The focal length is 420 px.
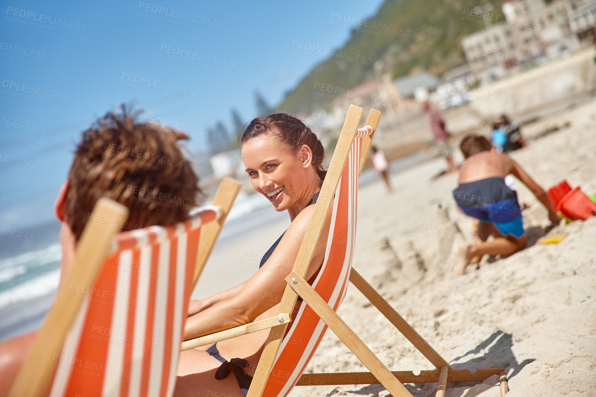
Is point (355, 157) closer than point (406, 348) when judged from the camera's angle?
Yes

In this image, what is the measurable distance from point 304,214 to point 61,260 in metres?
0.95

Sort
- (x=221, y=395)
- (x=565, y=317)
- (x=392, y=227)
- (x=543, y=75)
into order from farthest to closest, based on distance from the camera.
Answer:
(x=543, y=75) → (x=392, y=227) → (x=565, y=317) → (x=221, y=395)

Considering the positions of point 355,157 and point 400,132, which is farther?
point 400,132

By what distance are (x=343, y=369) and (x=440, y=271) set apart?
68.2 inches

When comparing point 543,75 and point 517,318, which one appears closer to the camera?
point 517,318

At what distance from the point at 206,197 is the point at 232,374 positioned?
0.84 m

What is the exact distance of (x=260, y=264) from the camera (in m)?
2.04

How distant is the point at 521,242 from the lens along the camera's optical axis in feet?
13.0

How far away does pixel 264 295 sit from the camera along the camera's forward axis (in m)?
1.64

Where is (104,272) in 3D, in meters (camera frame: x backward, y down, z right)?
(-1.00, 0.18, -0.46)

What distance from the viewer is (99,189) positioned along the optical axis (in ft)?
3.43

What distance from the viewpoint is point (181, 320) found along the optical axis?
1.22m

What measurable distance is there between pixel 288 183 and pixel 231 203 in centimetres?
71

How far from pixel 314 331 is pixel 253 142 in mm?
899

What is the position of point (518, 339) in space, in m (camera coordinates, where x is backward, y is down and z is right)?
(-2.54, 0.85, 1.33)

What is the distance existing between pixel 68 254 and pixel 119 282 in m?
0.20

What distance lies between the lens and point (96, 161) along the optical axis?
1.07 metres

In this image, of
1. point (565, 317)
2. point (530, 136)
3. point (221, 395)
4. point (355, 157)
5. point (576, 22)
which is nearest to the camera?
point (221, 395)

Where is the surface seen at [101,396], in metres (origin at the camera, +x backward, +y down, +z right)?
(-1.04, 0.49, -0.48)

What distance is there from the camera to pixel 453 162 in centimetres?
1101

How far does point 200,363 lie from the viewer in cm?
176

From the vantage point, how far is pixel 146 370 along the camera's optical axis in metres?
1.13
